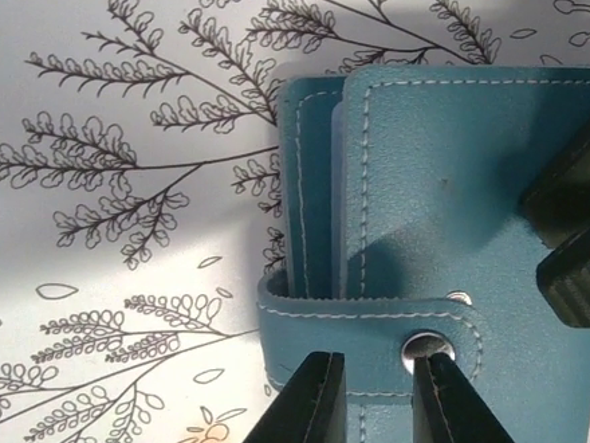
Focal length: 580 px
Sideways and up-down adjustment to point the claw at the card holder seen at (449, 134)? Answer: Right 1.3 cm / up 3.1 cm.
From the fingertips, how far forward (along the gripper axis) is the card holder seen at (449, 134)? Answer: 3.3 cm.
